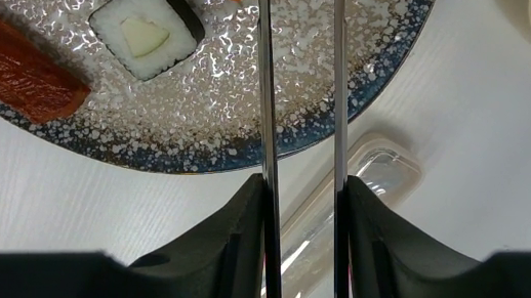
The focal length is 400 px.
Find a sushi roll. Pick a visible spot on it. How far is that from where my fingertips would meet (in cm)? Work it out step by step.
Where the fingertips would meet: at (305, 182), depth ≈ 14.9 cm
Sushi roll: at (148, 26), depth ≈ 19.2 cm
Ahead = object depth - fingertip depth = 19.2 - 14.9 = 4.3 cm
Right of the fingertips ≈ -7.6 cm
Down from the fingertips ≈ -7.0 cm
Distance = √(ahead² + right² + down²) = √(4.3² + (-7.6)² + (-7.0)²) = 11.2 cm
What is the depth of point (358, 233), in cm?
9.0
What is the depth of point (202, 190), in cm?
28.7
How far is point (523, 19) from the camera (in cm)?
20.7
